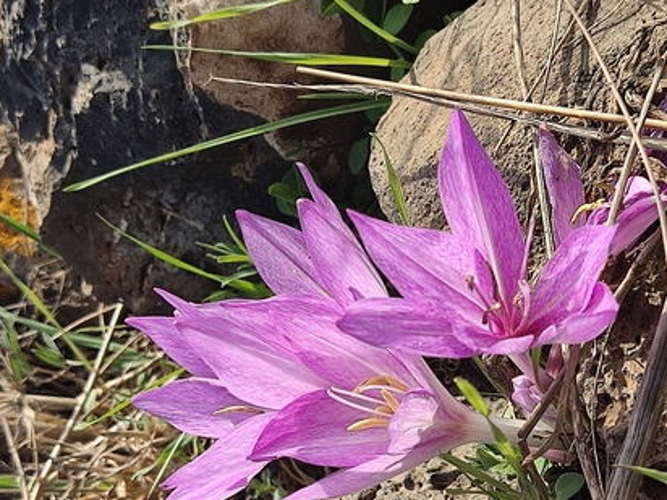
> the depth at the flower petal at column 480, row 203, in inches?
12.6 inches, roughly.
